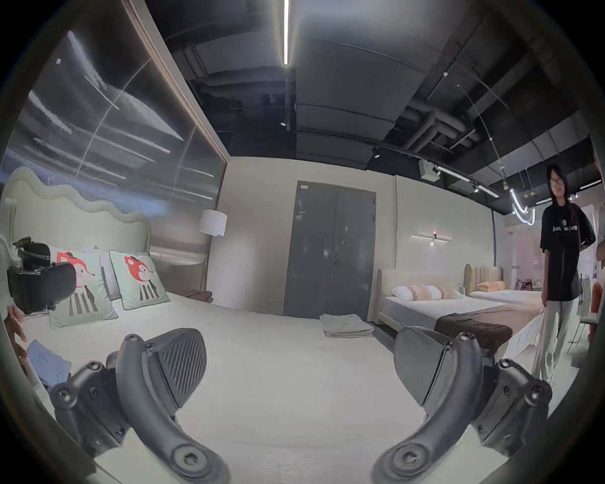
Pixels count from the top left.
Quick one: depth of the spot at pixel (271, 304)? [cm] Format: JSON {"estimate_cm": 277.6}
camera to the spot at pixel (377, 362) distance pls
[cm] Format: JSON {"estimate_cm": 63.9}
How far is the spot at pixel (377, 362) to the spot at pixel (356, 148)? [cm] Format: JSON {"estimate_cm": 285.4}
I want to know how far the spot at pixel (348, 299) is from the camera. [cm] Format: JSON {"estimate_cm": 284.1}
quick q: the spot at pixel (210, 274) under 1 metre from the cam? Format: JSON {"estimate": false}
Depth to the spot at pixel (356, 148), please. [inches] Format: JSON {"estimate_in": 100.8}
